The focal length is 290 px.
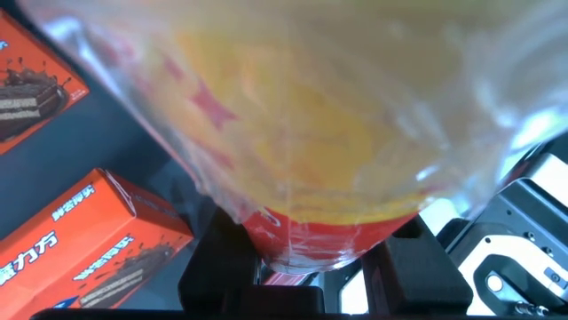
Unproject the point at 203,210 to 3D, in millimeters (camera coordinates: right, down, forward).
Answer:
(-72, 42, 260)

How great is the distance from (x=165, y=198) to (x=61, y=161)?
0.348 feet

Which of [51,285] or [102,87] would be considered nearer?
[51,285]

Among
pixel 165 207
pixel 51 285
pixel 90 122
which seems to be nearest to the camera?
pixel 51 285

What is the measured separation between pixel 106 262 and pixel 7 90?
18.8 centimetres

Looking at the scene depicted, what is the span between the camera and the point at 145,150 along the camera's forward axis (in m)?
0.27

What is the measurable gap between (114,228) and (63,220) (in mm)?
26

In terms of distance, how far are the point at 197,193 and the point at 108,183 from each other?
11.0 centimetres

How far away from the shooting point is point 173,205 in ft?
0.84

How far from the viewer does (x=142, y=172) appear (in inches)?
10.40

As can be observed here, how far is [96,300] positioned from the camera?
18.6 cm

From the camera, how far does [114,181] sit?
162 millimetres

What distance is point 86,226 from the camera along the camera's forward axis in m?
0.14

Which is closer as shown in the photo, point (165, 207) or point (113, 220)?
point (113, 220)

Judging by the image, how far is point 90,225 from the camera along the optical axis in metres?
0.14

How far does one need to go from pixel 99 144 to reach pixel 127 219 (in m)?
0.16

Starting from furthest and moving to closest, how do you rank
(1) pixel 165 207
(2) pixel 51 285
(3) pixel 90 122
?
(3) pixel 90 122
(1) pixel 165 207
(2) pixel 51 285

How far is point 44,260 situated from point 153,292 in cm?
10.4

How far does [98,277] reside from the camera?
0.541 feet

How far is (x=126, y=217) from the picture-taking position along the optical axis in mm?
149

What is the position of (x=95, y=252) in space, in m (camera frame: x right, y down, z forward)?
(-0.095, 0.045, 0.144)

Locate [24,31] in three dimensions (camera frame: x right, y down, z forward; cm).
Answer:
(-20.2, -10.3, 22.3)

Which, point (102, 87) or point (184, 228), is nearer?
point (184, 228)
